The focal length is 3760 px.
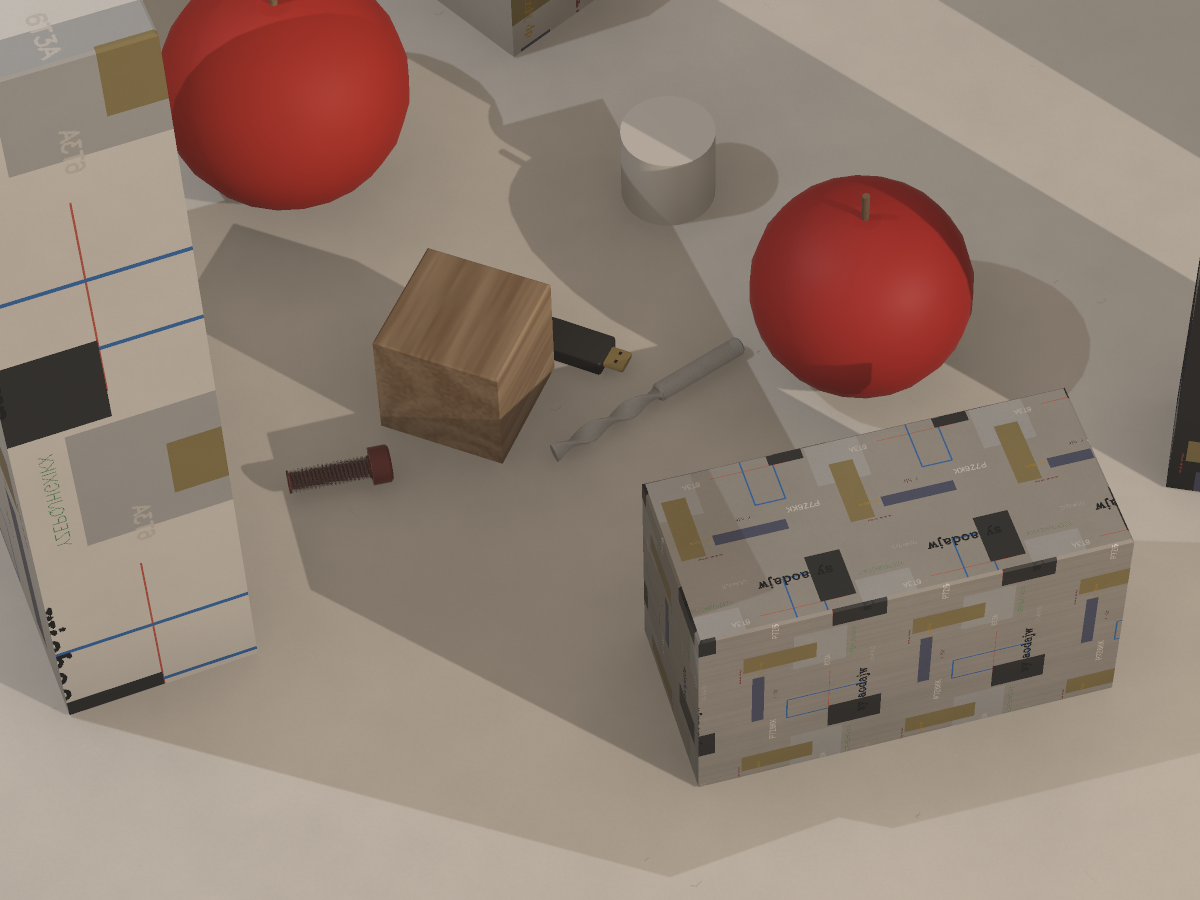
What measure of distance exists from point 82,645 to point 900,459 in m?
0.251

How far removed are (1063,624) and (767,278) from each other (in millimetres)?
155

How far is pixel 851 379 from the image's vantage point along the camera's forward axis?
1188 millimetres

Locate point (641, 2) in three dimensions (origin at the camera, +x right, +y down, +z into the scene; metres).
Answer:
(0.015, -0.159, 1.334)

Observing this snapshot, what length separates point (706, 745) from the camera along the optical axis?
43.80 inches

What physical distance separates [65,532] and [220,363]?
16.4cm

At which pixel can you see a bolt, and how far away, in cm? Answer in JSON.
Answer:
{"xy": [345, 471], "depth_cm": 119.5}

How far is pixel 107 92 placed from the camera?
0.957 metres

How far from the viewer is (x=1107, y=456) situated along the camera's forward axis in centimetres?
120.4

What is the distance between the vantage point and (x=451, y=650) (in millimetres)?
1163

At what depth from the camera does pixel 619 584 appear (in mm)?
1177

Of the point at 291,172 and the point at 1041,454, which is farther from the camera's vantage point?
the point at 291,172

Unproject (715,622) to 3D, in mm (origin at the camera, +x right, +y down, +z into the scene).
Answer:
(33, 49, 1074)

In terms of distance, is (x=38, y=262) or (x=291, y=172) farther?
(x=291, y=172)

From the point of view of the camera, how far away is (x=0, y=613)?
3.855ft

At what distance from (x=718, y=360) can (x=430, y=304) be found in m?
0.099

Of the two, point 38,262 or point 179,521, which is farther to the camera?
point 179,521

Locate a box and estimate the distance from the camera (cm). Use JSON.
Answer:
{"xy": [883, 585], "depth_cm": 108.1}

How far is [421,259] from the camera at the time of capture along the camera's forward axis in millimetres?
1206
